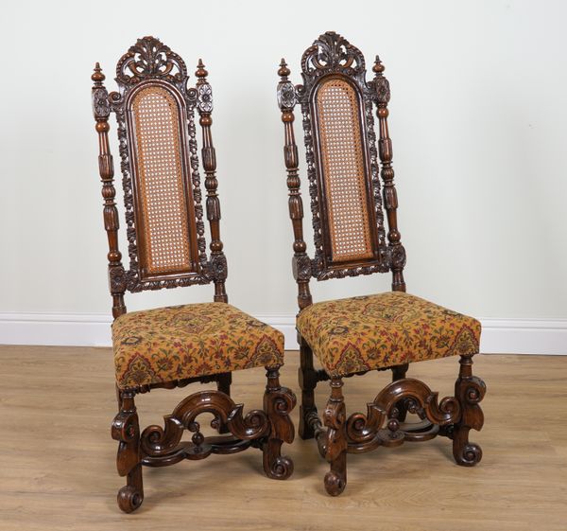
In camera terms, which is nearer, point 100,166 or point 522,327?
point 100,166

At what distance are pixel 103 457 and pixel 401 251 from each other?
4.09ft

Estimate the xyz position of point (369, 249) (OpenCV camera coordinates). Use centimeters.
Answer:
(31, -6, 265)

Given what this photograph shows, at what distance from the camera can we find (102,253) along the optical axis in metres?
3.68

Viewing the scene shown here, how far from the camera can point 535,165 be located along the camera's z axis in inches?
132

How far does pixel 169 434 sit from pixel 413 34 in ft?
6.99

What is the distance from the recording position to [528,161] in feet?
11.0

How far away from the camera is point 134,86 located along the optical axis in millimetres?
2504

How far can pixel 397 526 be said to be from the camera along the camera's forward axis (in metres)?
1.97

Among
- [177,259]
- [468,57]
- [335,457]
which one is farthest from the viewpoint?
[468,57]

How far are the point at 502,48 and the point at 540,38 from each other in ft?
0.55

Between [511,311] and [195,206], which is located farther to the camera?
[511,311]

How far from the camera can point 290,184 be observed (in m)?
2.52

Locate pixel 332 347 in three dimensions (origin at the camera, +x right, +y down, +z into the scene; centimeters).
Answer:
(14, 24, 212)

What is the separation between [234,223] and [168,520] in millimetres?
1760

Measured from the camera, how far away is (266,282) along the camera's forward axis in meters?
3.60

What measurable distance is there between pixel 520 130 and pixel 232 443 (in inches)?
78.7

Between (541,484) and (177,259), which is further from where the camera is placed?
(177,259)

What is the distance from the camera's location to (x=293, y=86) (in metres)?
2.55

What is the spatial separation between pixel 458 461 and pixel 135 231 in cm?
130

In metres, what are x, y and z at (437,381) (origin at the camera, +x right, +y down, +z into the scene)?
(0.64, 0.49, 3.10)

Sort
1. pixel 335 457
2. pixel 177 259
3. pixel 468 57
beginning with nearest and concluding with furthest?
pixel 335 457, pixel 177 259, pixel 468 57

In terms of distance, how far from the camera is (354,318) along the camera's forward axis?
227 centimetres
